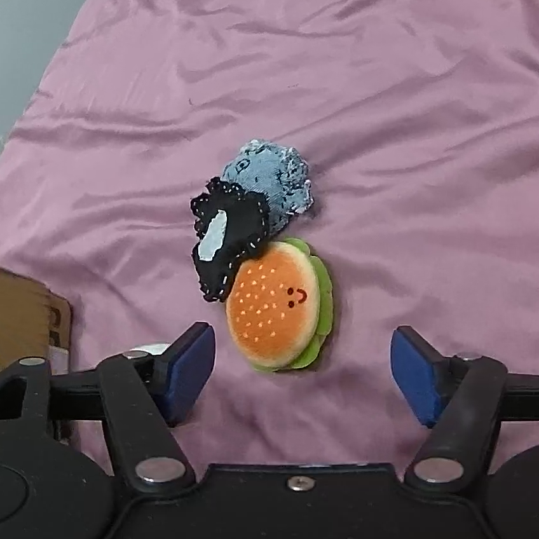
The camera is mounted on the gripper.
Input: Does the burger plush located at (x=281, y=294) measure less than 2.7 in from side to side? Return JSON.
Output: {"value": true}
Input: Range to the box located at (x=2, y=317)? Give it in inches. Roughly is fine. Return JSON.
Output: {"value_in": 11}
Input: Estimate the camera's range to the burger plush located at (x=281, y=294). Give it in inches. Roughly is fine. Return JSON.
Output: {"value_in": 8}
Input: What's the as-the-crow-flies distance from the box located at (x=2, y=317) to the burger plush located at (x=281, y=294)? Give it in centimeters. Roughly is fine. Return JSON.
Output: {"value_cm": 20}
